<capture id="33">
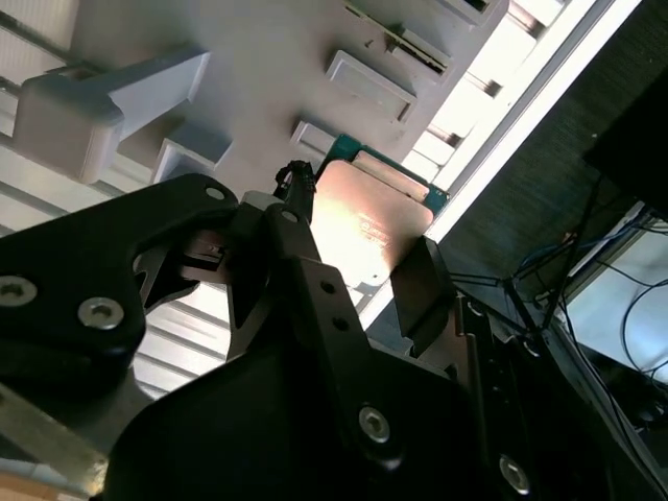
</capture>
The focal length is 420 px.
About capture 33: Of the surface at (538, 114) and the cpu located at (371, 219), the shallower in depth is the cpu located at (371, 219).
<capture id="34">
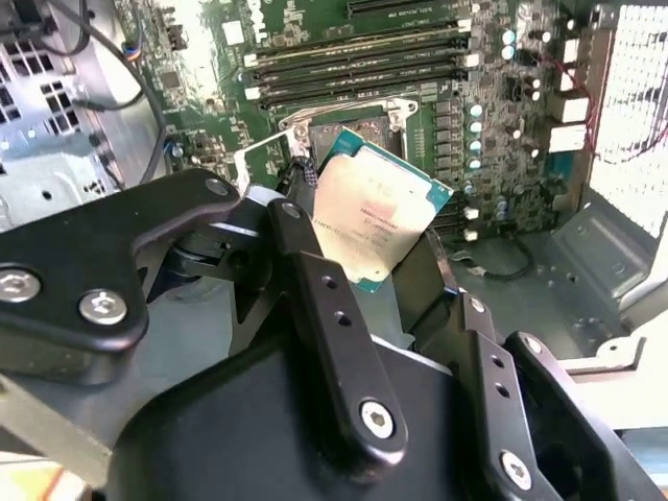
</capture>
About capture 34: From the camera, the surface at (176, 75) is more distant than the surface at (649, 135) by 8cm.
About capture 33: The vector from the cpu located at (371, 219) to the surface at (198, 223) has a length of 7cm.
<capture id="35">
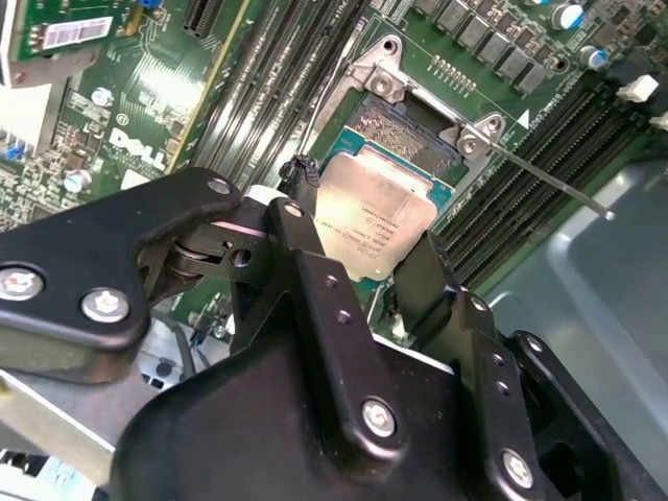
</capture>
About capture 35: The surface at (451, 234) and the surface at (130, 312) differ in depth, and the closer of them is the surface at (130, 312).
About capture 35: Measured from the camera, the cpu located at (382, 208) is 15cm away.
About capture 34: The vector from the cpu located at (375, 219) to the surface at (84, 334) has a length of 11cm.
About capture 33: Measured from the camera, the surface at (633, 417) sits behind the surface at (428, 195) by 149cm.
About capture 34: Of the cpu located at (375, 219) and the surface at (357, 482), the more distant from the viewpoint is the cpu located at (375, 219).
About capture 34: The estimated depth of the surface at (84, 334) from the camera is 6cm.
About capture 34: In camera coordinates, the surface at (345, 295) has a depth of 9cm.
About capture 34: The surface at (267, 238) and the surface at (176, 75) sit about 24cm from each other.
